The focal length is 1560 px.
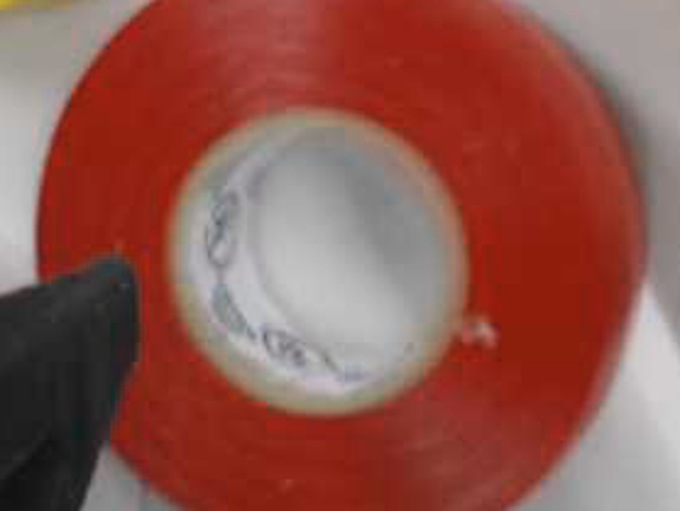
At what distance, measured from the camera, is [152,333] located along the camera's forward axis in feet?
0.65

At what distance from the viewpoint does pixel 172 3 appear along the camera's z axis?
0.19 metres

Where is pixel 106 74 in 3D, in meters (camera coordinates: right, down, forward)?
(-0.029, -0.023, 0.195)

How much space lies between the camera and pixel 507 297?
0.18 meters

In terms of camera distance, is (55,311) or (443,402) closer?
(55,311)

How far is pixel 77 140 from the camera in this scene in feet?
0.65

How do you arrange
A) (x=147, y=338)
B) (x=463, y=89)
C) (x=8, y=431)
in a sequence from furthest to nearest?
(x=147, y=338), (x=463, y=89), (x=8, y=431)

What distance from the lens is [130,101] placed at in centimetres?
19.3

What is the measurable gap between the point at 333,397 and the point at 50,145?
0.160 ft

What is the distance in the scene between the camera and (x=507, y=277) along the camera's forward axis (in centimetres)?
18.0

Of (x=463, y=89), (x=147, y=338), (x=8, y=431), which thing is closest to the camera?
(x=8, y=431)

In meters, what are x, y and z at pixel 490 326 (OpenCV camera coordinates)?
(0.018, 0.008, 0.182)

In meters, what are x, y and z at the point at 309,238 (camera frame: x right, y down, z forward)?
(-0.004, -0.002, 0.204)

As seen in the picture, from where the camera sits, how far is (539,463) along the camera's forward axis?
0.18 m

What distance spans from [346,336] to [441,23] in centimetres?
4.8

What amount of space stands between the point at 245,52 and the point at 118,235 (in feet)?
0.10

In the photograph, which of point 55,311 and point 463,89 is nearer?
point 55,311

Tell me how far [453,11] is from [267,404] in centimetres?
5.4

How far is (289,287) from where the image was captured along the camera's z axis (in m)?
0.21

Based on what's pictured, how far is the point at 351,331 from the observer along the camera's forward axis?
20.7 cm

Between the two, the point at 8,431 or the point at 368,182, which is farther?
the point at 368,182

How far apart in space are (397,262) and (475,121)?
0.103ft

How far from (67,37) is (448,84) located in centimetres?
6.3
